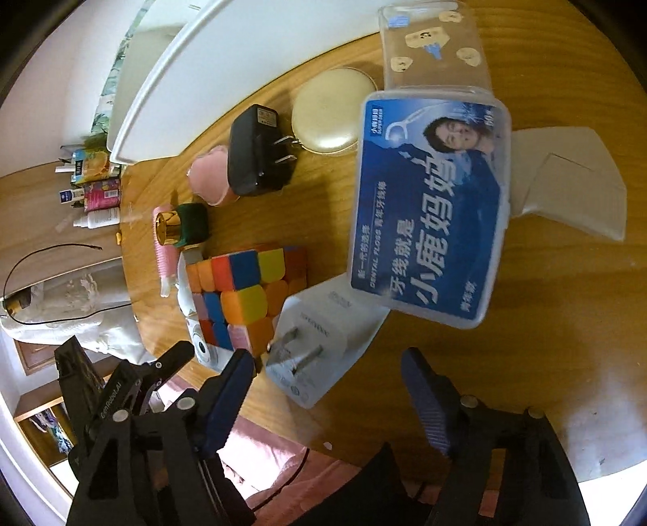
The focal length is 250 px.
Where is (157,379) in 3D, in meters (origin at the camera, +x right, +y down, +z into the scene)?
(-0.169, 0.093, 0.193)

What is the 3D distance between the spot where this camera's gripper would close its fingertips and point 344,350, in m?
0.043

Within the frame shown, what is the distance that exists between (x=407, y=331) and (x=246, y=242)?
0.132 meters

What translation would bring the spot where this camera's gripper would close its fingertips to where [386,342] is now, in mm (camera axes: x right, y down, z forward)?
(33, -3, 11)

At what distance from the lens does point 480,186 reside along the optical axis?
0.067 meters

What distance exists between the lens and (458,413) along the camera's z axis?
0.067 metres

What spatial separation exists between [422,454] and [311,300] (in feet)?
0.488

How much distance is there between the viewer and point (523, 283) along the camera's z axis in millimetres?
91

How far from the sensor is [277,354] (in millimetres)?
108

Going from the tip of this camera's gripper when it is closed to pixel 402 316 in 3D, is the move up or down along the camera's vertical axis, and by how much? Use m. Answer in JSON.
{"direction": "up", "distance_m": 0.020}

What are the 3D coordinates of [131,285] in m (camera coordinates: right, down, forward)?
(-0.466, -0.002, 0.460)

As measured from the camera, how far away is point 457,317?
83 millimetres

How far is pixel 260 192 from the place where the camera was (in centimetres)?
14.5

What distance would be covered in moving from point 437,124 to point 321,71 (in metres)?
0.098

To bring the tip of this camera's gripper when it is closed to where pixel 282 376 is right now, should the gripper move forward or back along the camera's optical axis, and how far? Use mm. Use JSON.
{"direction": "back", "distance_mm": 19}

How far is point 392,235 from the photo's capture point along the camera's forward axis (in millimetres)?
89

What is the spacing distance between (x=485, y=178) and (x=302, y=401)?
0.119 meters

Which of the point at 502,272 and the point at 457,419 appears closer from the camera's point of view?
the point at 457,419

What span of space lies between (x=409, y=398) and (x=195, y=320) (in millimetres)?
208

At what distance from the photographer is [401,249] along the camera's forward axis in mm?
88

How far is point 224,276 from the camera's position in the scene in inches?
4.58

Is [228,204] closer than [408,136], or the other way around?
[408,136]

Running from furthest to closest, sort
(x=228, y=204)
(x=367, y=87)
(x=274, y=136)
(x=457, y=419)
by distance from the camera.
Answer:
(x=228, y=204) → (x=274, y=136) → (x=367, y=87) → (x=457, y=419)

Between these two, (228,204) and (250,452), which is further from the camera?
(250,452)

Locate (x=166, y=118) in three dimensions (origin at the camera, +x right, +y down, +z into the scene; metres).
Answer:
(-0.120, -0.125, 0.126)

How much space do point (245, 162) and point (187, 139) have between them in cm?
11.5

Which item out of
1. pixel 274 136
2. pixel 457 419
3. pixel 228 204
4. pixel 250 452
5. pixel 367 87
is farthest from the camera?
pixel 250 452
